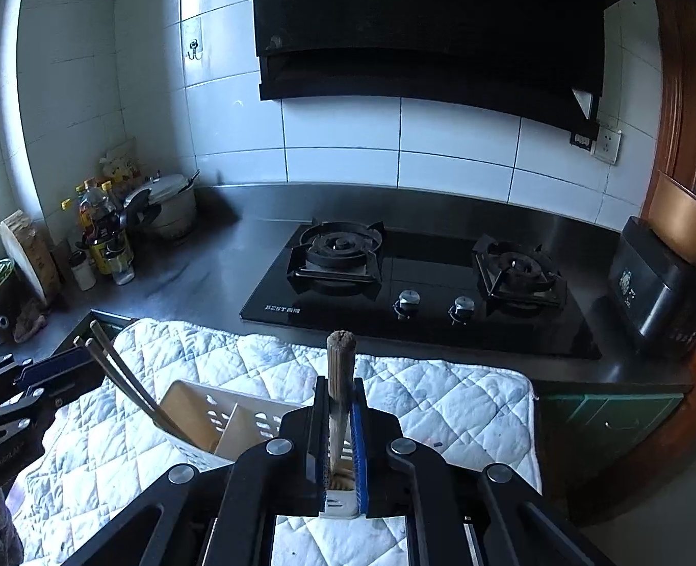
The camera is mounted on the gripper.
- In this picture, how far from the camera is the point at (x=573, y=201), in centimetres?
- 74.8 centimetres.
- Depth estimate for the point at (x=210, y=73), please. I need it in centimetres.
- 73.0 centimetres, roughly.
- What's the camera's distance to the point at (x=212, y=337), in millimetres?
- It's roughly 504 millimetres from the lens.
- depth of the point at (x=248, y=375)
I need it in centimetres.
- Around 43.9 centimetres.
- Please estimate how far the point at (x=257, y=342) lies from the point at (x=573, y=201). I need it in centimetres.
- Roughly 93.7 centimetres in a straight line.
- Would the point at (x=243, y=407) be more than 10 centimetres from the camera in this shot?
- Yes
